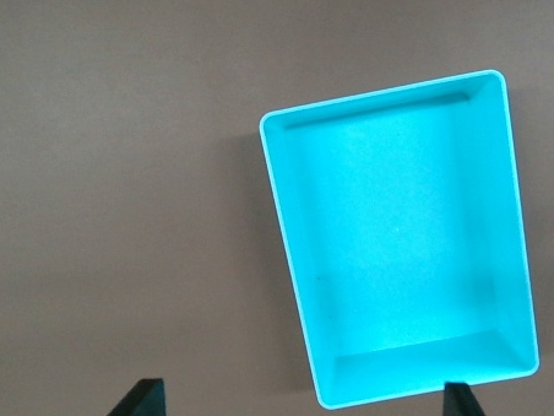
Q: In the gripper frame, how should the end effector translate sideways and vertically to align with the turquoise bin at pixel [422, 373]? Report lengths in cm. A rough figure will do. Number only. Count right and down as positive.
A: [11, 16]
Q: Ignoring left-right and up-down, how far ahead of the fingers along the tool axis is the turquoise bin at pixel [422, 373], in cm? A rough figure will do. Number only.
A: 36
